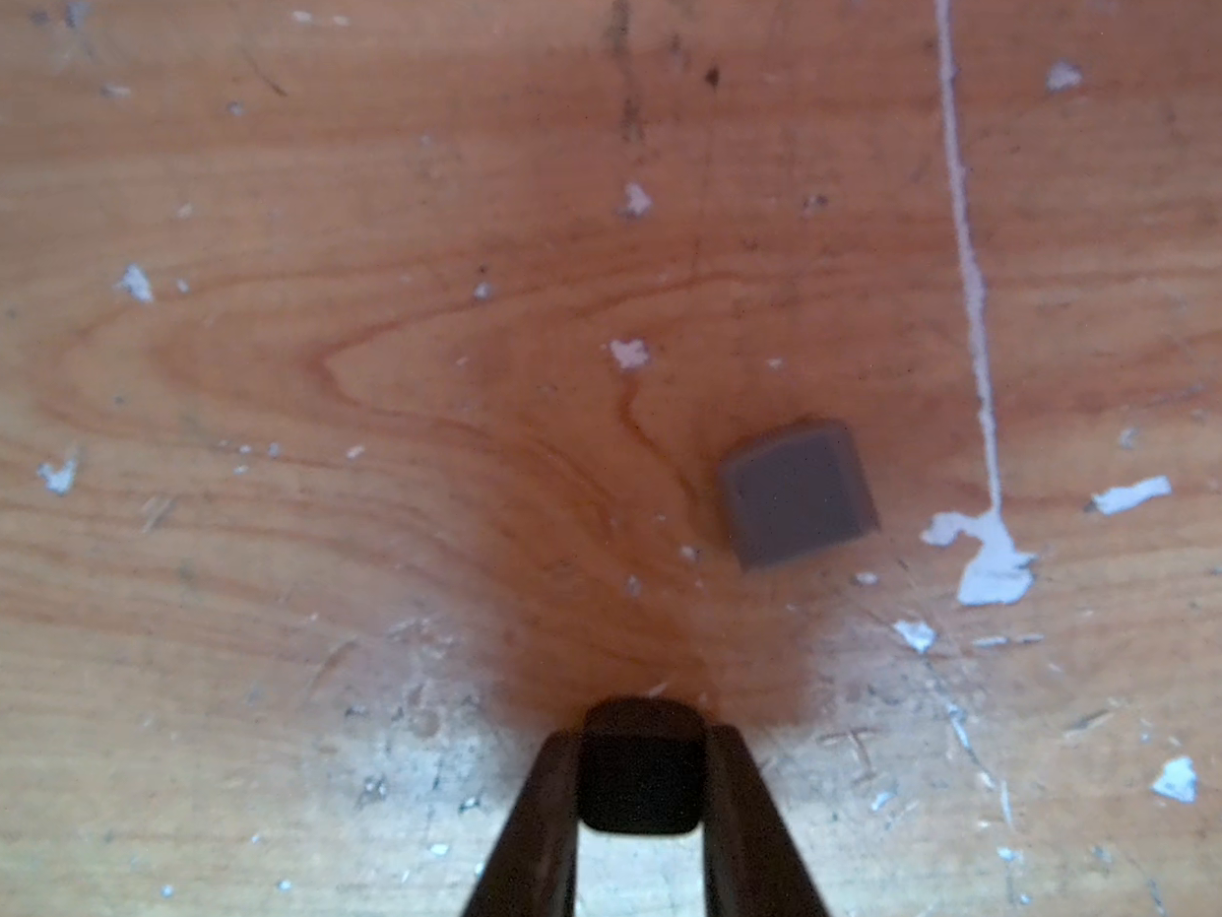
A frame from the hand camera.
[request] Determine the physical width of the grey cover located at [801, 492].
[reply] Maybe 1.9cm.
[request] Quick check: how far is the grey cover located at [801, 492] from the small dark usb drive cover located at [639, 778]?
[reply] About 4.4cm apart.
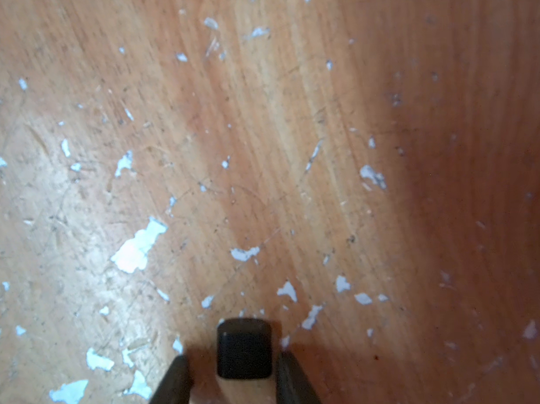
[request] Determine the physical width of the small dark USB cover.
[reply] Maybe 1.8cm.
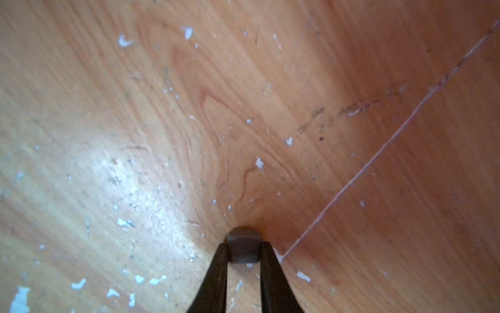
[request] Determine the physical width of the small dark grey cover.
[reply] Maybe 1.7cm.
